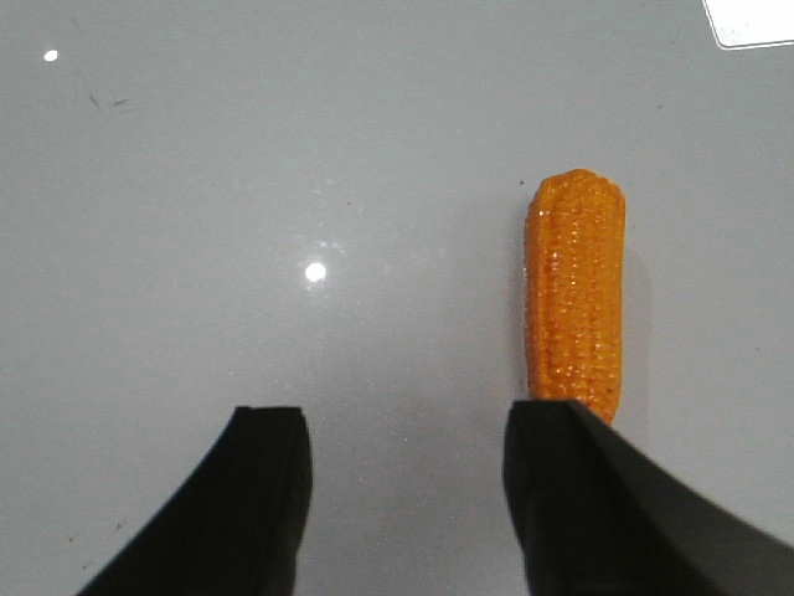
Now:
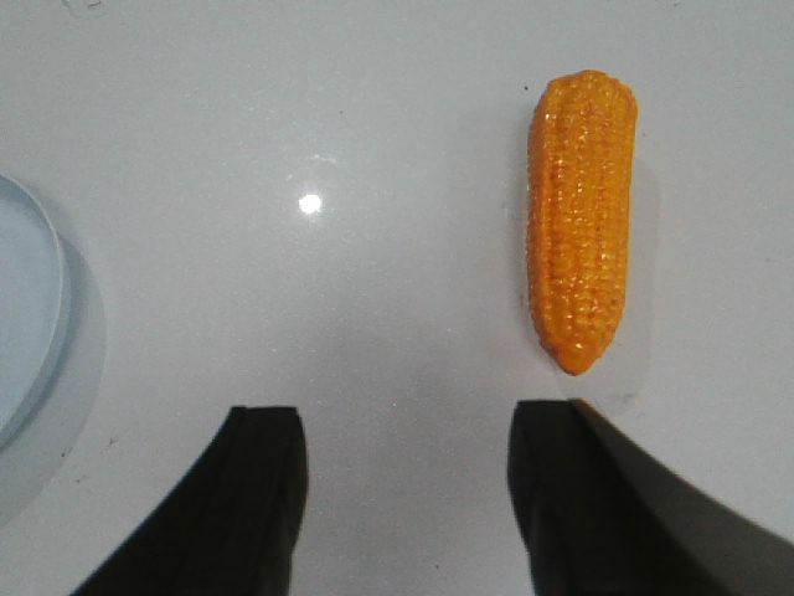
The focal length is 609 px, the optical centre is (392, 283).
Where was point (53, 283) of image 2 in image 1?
[65, 364]
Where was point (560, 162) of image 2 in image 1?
[554, 255]
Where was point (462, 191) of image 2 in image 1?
[461, 279]
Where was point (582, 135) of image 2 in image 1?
[574, 231]
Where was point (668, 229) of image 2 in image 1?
[659, 318]
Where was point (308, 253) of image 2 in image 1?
[313, 337]
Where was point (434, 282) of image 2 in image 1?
[435, 367]
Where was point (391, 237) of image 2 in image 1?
[394, 322]
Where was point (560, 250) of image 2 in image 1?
[556, 339]
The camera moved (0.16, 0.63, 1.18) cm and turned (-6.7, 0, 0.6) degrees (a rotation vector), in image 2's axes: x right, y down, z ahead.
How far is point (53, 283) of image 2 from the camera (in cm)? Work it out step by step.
Match in image 1: (65, 364)
Lens distortion: small
Without the rotation = (65, 364) rotated by (6.7, 0, -0.6) degrees = (68, 296)
Disparity in x = 68 - 53 = 15 px
Pixels from centre = 68 - 392 = -324 px
Depth = (focal length * move right - pixels from centre * move ahead) / disparity = (609 * 0.16 - (-324) * 1.18) / 15 = (97.44 - (-382.32)) / 15 = 479.76 / 15 = 32.0 cm
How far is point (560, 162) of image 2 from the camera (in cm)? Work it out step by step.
Match in image 1: (554, 255)
Lens distortion: small
Without the rotation = (554, 255) rotated by (6.7, 0, -0.6) degrees = (555, 181)
Disparity in y = 181 - 162 = 19 px
Pixels from centre = 181 - 283 = -102 px
Depth = (focal length * move down - pixels from centre * move ahead) / disparity = (609 * 0.63 - (-102) * 1.18) / 19 = (383.67 - (-120.36)) / 19 = 504.03 / 19 = 26.5 cm
